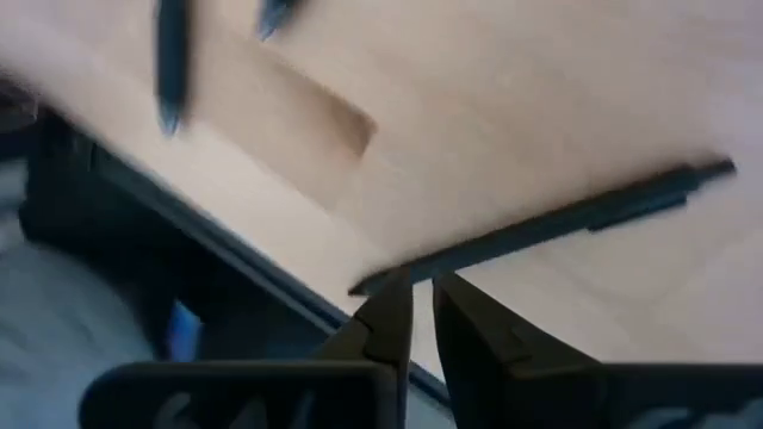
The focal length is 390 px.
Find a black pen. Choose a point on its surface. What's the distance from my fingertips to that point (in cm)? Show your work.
Where the fingertips would meet: pixel (421, 282), depth: about 10.9 cm
Black pen: pixel (173, 103), depth: about 17.3 cm
Forward = object depth - fingertip depth = 17.3 - 10.9 = 6.4 cm
Right of the fingertips: about -10.6 cm
Down from the fingertips: about -7.0 cm
Straight-line distance = sqrt(forward^2 + right^2 + down^2) = sqrt(6.4^2 + (-10.6)^2 + (-7.0)^2) = 14.2 cm
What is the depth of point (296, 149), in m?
0.167
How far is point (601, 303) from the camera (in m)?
0.146
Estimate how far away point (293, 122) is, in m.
0.162
